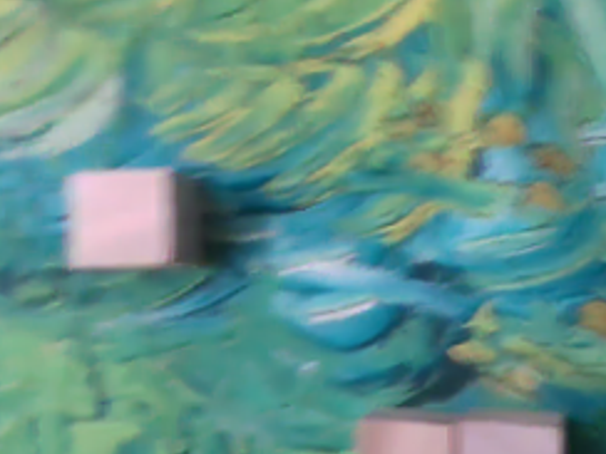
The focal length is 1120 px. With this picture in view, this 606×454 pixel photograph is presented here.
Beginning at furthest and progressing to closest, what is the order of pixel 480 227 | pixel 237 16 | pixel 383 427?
pixel 237 16 → pixel 480 227 → pixel 383 427

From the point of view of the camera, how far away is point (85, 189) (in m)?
0.356

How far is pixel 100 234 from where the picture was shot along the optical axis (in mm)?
354

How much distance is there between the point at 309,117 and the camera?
0.367m

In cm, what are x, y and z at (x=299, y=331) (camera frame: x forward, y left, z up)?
(36.5, 0.1, -3.3)

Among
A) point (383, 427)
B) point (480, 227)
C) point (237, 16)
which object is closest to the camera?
point (383, 427)

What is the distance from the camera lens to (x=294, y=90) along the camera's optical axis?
0.369 m

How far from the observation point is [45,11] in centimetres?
39.2

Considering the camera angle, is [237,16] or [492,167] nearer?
[492,167]

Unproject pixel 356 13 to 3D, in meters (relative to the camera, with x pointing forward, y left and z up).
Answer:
(0.364, -0.017, 0.069)

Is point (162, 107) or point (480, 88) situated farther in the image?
point (162, 107)

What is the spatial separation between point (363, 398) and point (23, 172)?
13.5 centimetres

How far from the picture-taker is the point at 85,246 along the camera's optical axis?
1.165 feet

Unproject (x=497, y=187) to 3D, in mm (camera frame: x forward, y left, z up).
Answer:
(349, -61, 12)

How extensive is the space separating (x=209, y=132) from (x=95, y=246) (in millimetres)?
53

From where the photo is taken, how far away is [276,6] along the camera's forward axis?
371mm

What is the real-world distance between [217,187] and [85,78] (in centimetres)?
5.8

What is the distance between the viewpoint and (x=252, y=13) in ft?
1.226

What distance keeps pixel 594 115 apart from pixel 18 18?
194 millimetres

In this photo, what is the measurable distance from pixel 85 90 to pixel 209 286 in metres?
0.077

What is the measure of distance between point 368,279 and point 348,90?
61 millimetres

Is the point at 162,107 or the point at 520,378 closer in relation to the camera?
the point at 520,378

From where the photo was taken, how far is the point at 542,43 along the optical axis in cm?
34.7
